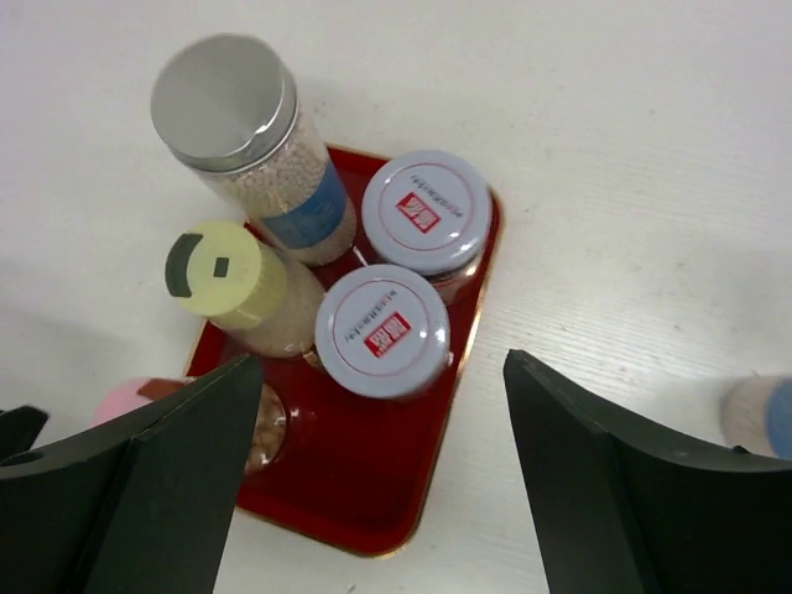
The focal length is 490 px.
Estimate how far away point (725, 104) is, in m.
0.333
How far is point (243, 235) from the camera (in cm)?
22.7
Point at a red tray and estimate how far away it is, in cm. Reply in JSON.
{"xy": [348, 479], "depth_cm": 30.0}
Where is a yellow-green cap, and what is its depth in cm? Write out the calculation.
Location: (224, 275)
Edges: (177, 240), (273, 313)
Size in pixels = √((273 − 177)² + (313 − 240)²) = 121 px
Real size ≈ 5.7 cm
Depth = focal length × real size ÷ size in pixels = 490 × 5.7 ÷ 121 = 23.1 cm
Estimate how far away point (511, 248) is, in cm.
32.5
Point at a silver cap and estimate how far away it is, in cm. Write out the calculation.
Location: (224, 98)
Edges: (165, 142), (282, 63)
Size in pixels = √((282 − 165)² + (142 − 63)²) = 141 px
Real size ≈ 5.7 cm
Depth = focal length × real size ÷ size in pixels = 490 × 5.7 ÷ 141 = 19.8 cm
